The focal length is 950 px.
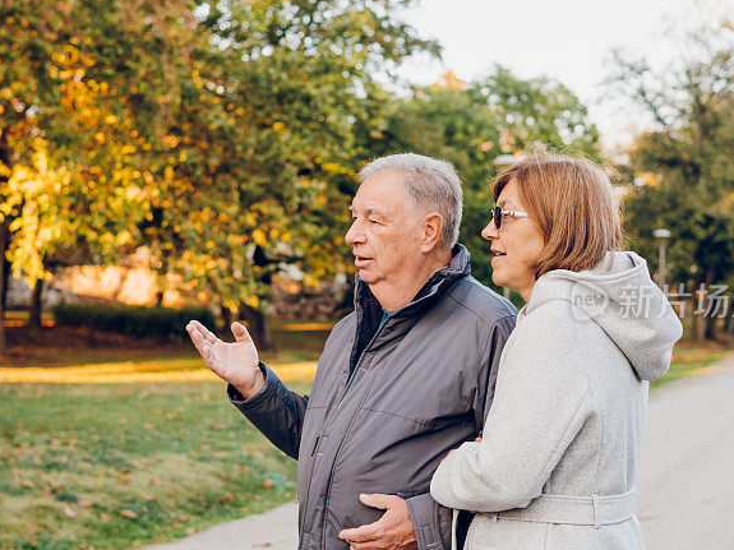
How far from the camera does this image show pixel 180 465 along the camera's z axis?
9293 mm

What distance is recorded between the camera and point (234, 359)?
10.3ft

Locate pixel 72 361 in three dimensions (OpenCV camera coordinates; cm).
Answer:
(-703, 207, 2255)

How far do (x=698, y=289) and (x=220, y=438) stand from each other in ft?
106

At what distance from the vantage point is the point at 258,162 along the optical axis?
19.4 meters

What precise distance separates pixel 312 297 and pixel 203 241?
92.1 ft

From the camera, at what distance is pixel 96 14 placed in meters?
14.8

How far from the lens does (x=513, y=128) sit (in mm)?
28525

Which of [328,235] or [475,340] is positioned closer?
[475,340]

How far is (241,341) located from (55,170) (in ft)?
45.4

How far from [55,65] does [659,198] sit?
29056 millimetres

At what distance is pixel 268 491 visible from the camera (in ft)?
29.6

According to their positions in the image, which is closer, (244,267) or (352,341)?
(352,341)

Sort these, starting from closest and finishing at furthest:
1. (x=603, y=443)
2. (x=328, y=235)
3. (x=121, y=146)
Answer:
(x=603, y=443) → (x=121, y=146) → (x=328, y=235)

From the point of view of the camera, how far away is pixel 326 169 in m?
24.0

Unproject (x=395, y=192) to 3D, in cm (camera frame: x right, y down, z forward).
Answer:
(8, -24, 279)

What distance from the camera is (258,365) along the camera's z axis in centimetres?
320

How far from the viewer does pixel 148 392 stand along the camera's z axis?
51.9 feet

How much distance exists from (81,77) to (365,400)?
14.8 meters

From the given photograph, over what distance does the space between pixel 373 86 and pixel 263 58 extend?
3831 millimetres

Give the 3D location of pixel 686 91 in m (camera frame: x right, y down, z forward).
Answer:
(13.06, -7.52, 39.65)

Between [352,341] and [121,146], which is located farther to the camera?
[121,146]

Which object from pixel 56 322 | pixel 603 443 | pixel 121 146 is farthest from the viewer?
pixel 56 322
